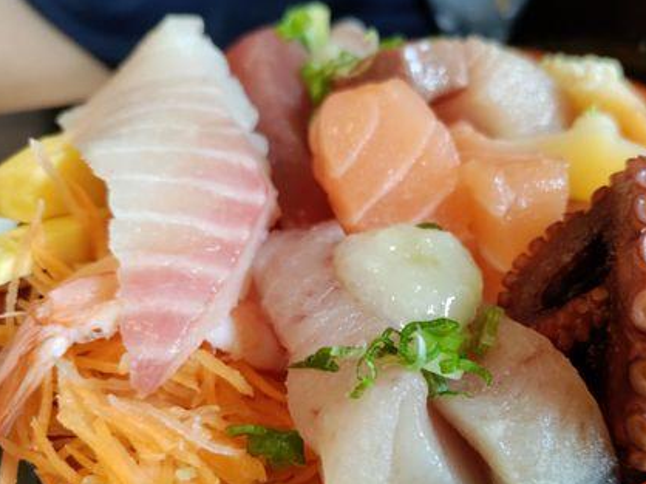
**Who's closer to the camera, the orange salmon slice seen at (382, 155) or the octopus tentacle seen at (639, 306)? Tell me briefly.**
The octopus tentacle.

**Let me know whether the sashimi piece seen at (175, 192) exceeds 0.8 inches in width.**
yep

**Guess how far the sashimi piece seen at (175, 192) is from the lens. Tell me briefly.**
Roughly 10.5 inches.

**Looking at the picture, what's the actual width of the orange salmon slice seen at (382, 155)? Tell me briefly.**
Somewhere near 1.3 inches.

